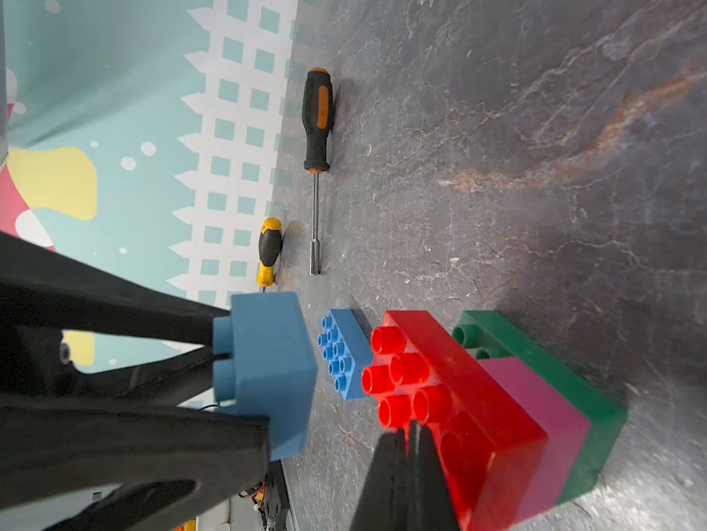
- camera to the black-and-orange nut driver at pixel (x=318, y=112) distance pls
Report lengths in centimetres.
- About 36.4 centimetres from the camera.
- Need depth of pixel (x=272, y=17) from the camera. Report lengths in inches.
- It's roughly 24.0 inches from the lens.
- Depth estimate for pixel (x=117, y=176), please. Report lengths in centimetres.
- About 62.6 centimetres from the camera.
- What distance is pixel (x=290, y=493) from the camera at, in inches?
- About 17.2 inches from the camera.
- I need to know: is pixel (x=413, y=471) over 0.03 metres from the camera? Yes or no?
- yes
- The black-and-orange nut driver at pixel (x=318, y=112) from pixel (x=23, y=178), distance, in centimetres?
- About 49.9 centimetres, straight-line.
